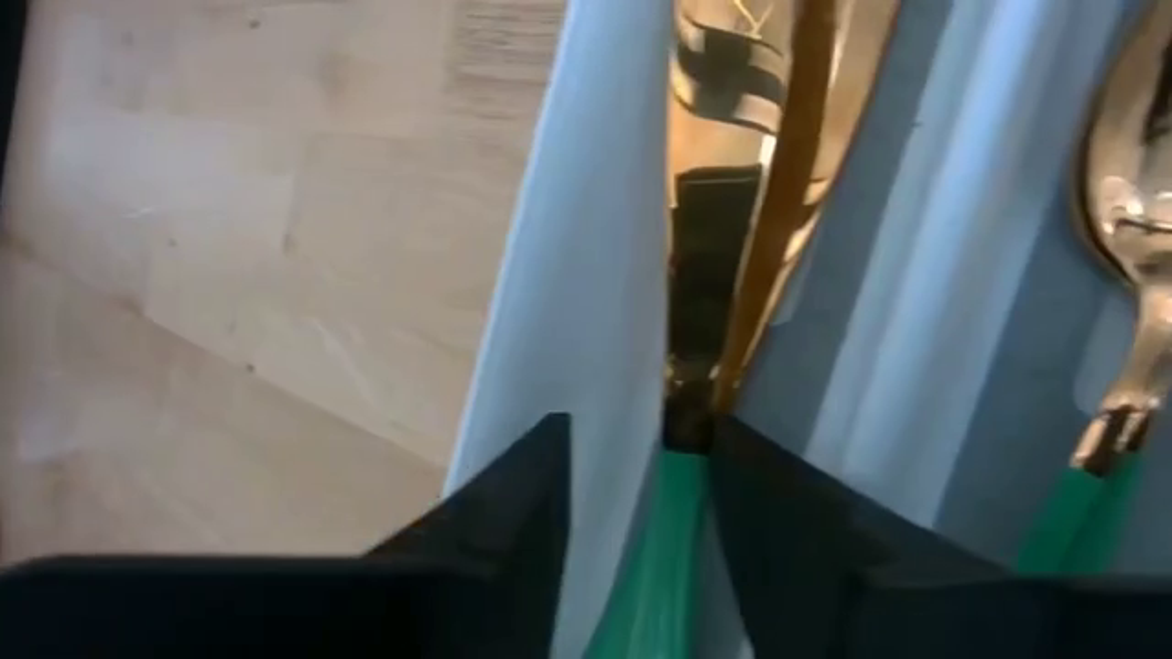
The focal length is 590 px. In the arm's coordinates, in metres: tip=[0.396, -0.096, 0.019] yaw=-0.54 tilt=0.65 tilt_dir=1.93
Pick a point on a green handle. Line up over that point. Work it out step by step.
Green handle: pixel (1064, 515)
Where the gripper would land: (645, 433)
Gap right in the picture ≈ 0.063 m
Gap up in the picture ≈ -0.009 m
Picture right, in the arm's axes = (cos(yaw), sin(yaw)) = (cos(-0.54), sin(-0.54)) = (0.858, -0.514)
Picture up, in the arm's axes = (-sin(yaw), cos(yaw)) = (0.514, 0.858)
Move = gap right * picture right + gap up * picture up = 0.063 * (0.858, -0.514) + (-0.009) * (0.514, 0.858) = (0.049, -0.040) m
New position = tip + move = (0.396, -0.096) + (0.049, -0.040) = (0.445, -0.136) m
Distance to move = sqrt(0.049^2 + (-0.040)^2) = 0.063 m
Already lined up (within 0.02 m)? 0.063 >= 0.02, so no
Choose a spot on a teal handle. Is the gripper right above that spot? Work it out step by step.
Teal handle: pixel (645, 628)
Where the gripper would land: (645, 433)
Gap right in the picture ≈ 0.002 m
Gap up in the picture ≈ -0.035 m
Picture right, in the arm's axes = (cos(yaw), sin(yaw)) = (cos(-0.54), sin(-0.54)) = (0.858, -0.514)
Picture up, in the arm's axes = (-sin(yaw), cos(yaw)) = (0.514, 0.858)
Move = gap right * picture right + gap up * picture up = 0.002 * (0.858, -0.514) + (-0.035) * (0.514, 0.858) = (-0.016, -0.031) m
New position = tip + move = (0.396, -0.096) + (-0.016, -0.031) = (0.380, -0.127) m
Distance to move = sqrt((-0.016)^2 + (-0.031)^2) = 0.035 m
Lined up (within 0.02 m)? 0.035 >= 0.02, so no
